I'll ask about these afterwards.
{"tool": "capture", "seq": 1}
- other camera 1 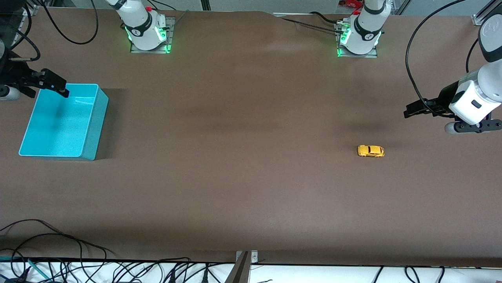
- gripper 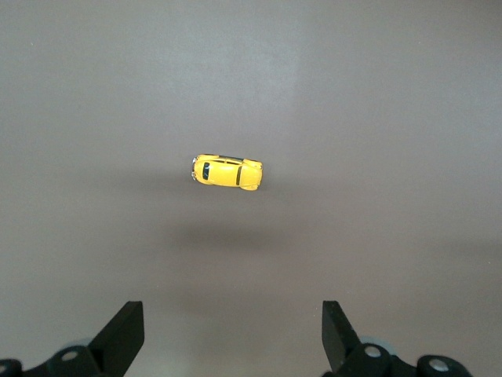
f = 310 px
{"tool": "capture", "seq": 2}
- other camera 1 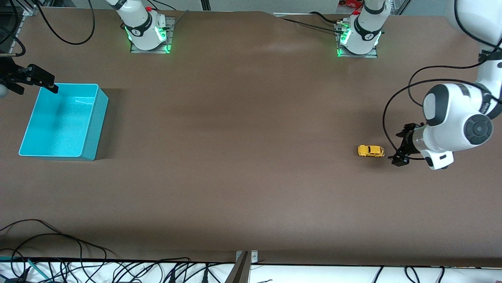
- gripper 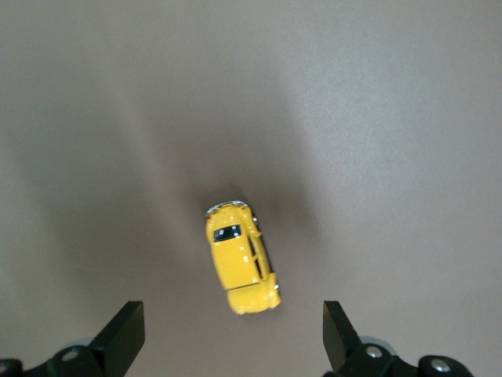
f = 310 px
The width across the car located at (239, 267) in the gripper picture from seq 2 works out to 0.047 meters.
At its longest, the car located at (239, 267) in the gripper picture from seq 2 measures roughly 0.104 meters.
